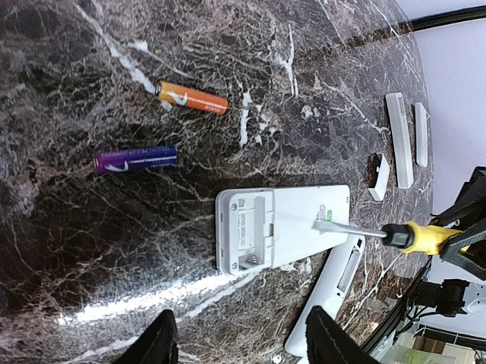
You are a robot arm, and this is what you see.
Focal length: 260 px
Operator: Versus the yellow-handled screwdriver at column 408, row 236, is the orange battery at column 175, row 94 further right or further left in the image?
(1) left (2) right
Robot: 1
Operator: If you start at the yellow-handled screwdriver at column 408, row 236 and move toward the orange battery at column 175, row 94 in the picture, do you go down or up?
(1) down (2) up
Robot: 2
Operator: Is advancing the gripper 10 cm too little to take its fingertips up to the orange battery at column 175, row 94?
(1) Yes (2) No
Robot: 2
